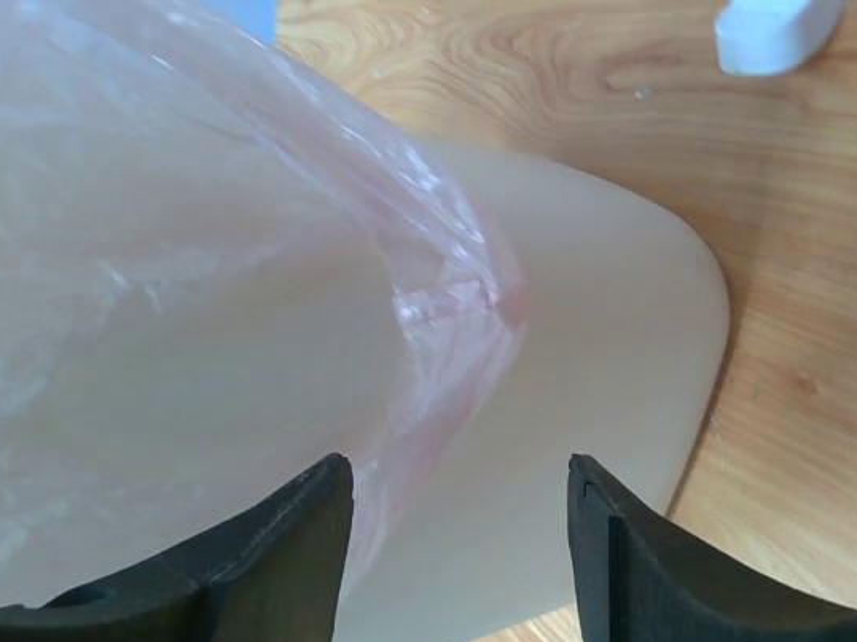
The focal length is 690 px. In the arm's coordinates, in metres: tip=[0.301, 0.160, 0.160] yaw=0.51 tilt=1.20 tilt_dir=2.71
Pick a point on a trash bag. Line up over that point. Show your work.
Trash bag: at (171, 290)
Going straight down, the gripper lands at: (830, 434)
Error right in the image: about -0.024 m
Error up in the image: about 0.037 m
Image right, in the arm's axes = (cos(yaw), sin(yaw)) = (cos(0.51), sin(0.51)) = (0.873, 0.488)
Image up, in the arm's axes = (-sin(yaw), cos(yaw)) = (-0.488, 0.873)
Move = error right * image right + error up * image up = -0.024 * (0.873, 0.488) + 0.037 * (-0.488, 0.873) = (-0.039, 0.021) m
New position = tip + move = (0.301, 0.160) + (-0.039, 0.021) = (0.262, 0.181) m
Length of the move = sqrt((-0.039)^2 + 0.021^2) = 0.044 m
Lined up before moving (within 0.02 m)? 0.044 >= 0.02, so no
